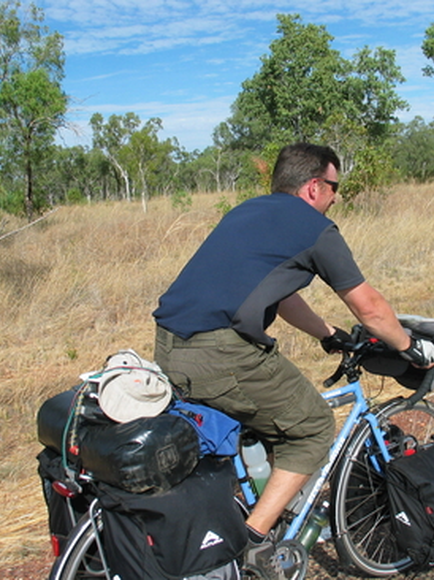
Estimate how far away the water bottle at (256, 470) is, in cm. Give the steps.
Opposite edges: (243, 439), (263, 492)
Physical span ≈ 23.3 cm
Apparent span = √((263 - 243)² + (492 - 439)²) = 57 px
Focal length ≈ 660 px
Distance from the camera = focal length × physical span / apparent span = 660 × 23.3 / 57 = 269.8 cm
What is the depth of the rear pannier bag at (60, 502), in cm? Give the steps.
Opposite edges: (44, 448), (62, 551)
Physical span ≈ 38.0 cm
Apparent span = √((62 - 44)² + (551 - 448)²) = 105 px
Distance from the camera = focal length × physical span / apparent span = 660 × 38.0 / 105 = 238.9 cm
